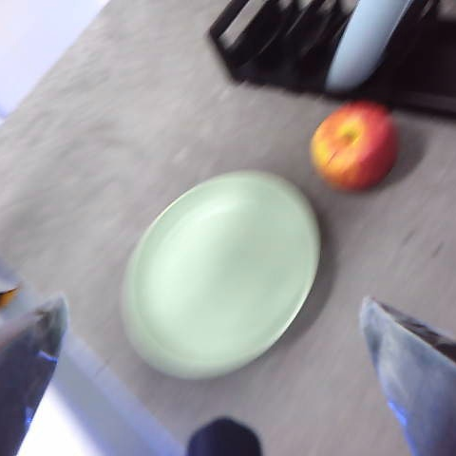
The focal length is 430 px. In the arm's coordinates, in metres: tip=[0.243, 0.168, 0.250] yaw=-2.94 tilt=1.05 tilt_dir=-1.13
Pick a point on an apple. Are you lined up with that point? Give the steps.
Apple: at (354, 144)
Spot straight below the gripper: (339, 442)
Offset right in the picture ≈ 0.060 m
Offset up in the picture ≈ 0.213 m
Picture right, in the arm's axes = (cos(yaw), sin(yaw)) = (cos(-2.94), sin(-2.94)) = (-0.980, -0.200)
Picture up, in the arm's axes = (-sin(yaw), cos(yaw)) = (0.200, -0.980)
Move = offset right × picture right + offset up × picture up = 0.060 × (-0.980, -0.200) + 0.213 × (0.200, -0.980) = (-0.016, -0.221) m
New position = tip + move = (0.243, 0.168) + (-0.016, -0.221) = (0.227, -0.053) m
Distance to move = √((-0.016)² + (-0.221)²) = 0.222 m
Lined up (within 0.02 m)? 0.222 ≥ 0.02, so no
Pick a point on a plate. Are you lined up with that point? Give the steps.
Plate: at (224, 271)
Spot straight below the gripper: (339, 442)
Offset right in the picture ≈ -0.086 m
Offset up in the picture ≈ 0.159 m
Picture right, in the arm's axes = (cos(yaw), sin(yaw)) = (cos(-2.94), sin(-2.94)) = (-0.980, -0.200)
Picture up, in the arm's axes = (-sin(yaw), cos(yaw)) = (0.200, -0.980)
Move = offset right × picture right + offset up × picture up = -0.086 × (-0.980, -0.200) + 0.159 × (0.200, -0.980) = (0.116, -0.139) m
New position = tip + move = (0.243, 0.168) + (0.116, -0.139) = (0.359, 0.029) m
Distance to move = √(0.116² + (-0.139)²) = 0.181 m
Lined up (within 0.02 m)? 0.181 ≥ 0.02, so no
